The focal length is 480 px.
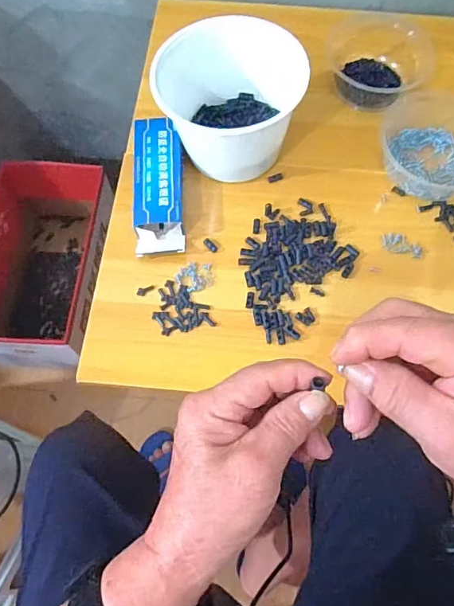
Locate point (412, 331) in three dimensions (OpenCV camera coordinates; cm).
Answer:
(9.0, 1.4, 23.1)

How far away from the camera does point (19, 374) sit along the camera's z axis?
3.282 feet

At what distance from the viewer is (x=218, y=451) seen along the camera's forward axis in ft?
0.826

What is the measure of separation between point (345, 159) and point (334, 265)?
152mm

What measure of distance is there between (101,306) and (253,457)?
32.8cm

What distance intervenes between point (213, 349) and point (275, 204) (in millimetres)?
195

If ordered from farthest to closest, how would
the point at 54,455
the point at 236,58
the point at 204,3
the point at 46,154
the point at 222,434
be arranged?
the point at 46,154, the point at 204,3, the point at 236,58, the point at 54,455, the point at 222,434

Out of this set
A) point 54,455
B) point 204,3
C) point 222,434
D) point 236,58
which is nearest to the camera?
point 222,434

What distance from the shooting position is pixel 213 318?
0.528m

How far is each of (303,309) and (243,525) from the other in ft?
1.025

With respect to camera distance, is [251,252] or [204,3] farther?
[204,3]

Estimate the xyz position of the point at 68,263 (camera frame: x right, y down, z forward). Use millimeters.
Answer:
(-371, -92, 1120)

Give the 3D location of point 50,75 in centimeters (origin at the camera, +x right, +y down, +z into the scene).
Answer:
(-32.0, -41.4, 86.7)

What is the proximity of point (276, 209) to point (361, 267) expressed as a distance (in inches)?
4.77

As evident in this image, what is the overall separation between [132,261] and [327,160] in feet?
0.901

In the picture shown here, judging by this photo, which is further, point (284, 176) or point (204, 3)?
point (204, 3)

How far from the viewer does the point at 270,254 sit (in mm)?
549

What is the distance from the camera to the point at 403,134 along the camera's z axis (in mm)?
597

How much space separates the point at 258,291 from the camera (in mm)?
535

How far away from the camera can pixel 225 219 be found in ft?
1.870

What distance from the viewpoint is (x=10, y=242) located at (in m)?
1.006

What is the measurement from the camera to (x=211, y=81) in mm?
593
